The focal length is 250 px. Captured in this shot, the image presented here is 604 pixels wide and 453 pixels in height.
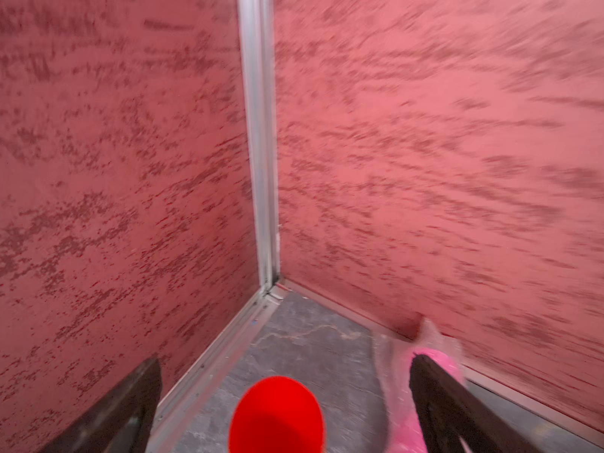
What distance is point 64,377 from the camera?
26.4cm

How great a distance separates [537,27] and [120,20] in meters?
0.38

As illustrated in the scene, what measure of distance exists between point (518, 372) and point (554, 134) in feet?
1.12

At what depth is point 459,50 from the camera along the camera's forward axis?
0.893 feet

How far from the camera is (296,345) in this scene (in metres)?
0.46

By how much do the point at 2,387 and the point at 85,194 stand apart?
0.18 metres

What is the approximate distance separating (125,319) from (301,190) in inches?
12.65

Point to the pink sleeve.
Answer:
[405, 393]

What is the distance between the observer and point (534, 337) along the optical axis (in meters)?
0.38

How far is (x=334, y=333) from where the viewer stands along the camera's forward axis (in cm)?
48.3

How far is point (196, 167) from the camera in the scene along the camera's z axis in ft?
1.13

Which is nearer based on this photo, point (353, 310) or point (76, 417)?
point (76, 417)

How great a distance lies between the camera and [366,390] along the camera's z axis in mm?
407

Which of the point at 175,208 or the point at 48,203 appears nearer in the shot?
the point at 48,203

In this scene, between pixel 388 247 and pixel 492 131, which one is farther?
pixel 388 247

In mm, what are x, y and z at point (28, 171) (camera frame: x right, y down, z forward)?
(-223, -42, 192)

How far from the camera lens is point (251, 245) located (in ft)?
1.74

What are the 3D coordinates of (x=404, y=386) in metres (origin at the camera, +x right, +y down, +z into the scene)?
(0.134, 0.198, 0.347)
